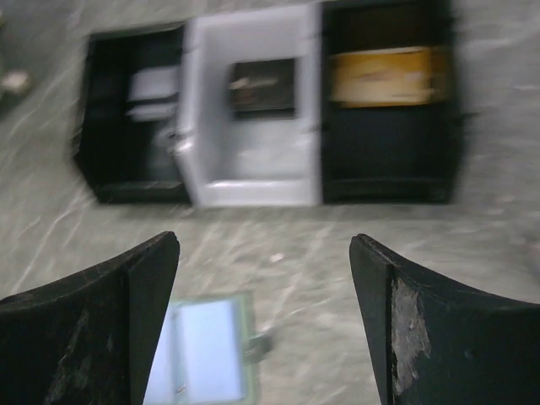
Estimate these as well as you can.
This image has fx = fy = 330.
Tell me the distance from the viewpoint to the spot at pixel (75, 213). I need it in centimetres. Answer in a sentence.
The spot at pixel (75, 213) appears at a camera distance of 40.1 centimetres.
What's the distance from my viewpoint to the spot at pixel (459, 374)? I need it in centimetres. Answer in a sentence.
The spot at pixel (459, 374) is at a depth of 6.4 centimetres.
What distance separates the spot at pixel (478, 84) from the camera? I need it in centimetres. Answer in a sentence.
The z-distance from the camera to the spot at pixel (478, 84) is 33.8 centimetres.
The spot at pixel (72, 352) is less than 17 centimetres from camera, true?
yes
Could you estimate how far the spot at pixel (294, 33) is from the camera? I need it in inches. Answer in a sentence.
The spot at pixel (294, 33) has a depth from the camera of 12.8 inches.
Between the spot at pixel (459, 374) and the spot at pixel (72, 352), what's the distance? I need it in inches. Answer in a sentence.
The Euclidean distance from the spot at pixel (459, 374) to the spot at pixel (72, 352) measures 3.2 inches.
